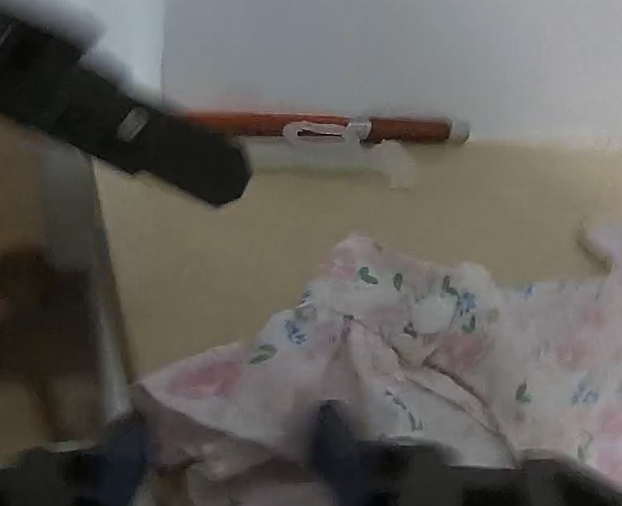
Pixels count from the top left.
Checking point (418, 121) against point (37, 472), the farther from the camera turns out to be point (418, 121).
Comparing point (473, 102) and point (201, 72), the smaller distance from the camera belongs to point (201, 72).
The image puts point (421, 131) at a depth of 35.3 cm.
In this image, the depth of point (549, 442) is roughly 18.0 cm.
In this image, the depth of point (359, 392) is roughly 15.2 cm.
